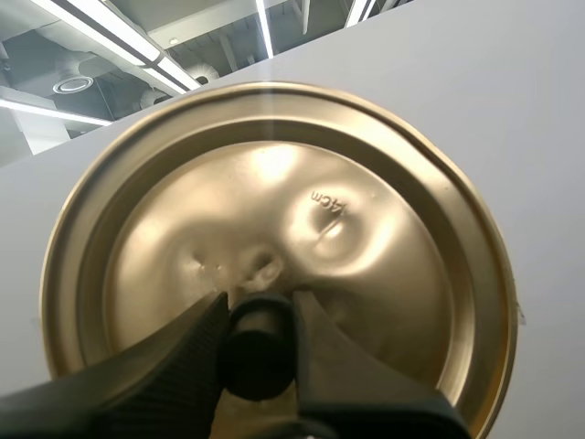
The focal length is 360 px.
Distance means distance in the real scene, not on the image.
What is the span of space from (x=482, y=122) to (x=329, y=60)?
15.1 cm

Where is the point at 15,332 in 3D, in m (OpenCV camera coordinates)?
(-0.246, 0.099, 0.305)

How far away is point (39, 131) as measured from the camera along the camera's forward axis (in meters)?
1.386

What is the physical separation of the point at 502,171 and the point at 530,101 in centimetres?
7.1

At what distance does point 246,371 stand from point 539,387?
0.361 meters

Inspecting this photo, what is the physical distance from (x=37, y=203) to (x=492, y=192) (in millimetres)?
399

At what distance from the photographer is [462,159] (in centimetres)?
32.1

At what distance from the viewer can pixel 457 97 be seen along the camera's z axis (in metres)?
0.326

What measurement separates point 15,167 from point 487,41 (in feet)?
1.443

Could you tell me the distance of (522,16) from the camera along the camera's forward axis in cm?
33.4

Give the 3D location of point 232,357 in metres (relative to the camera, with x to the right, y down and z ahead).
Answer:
(-0.021, 0.045, 0.114)

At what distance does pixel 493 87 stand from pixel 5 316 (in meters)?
0.482

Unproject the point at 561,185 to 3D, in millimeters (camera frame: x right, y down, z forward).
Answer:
(238, -30, 319)

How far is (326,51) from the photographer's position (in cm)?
32.9

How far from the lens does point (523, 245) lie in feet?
1.051

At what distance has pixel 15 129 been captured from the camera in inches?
53.05

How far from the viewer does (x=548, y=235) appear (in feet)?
1.050

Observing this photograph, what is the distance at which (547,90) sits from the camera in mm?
324
